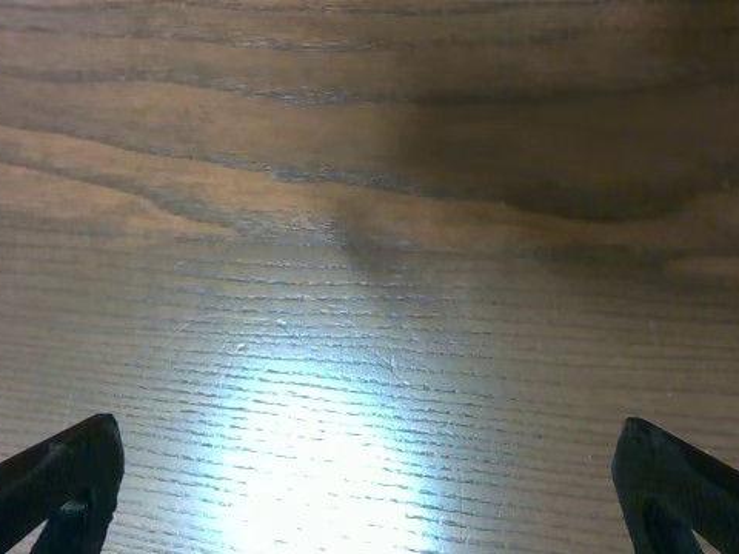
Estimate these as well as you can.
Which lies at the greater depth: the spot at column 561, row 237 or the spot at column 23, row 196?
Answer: the spot at column 23, row 196
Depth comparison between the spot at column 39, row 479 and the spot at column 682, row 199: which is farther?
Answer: the spot at column 682, row 199
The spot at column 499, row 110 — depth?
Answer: about 156 mm
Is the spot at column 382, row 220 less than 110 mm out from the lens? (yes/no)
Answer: no
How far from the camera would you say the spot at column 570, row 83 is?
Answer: about 152 mm
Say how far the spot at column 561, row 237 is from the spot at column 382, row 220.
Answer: about 57 mm
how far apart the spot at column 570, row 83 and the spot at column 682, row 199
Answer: about 49 mm
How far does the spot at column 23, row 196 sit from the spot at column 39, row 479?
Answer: about 151 mm
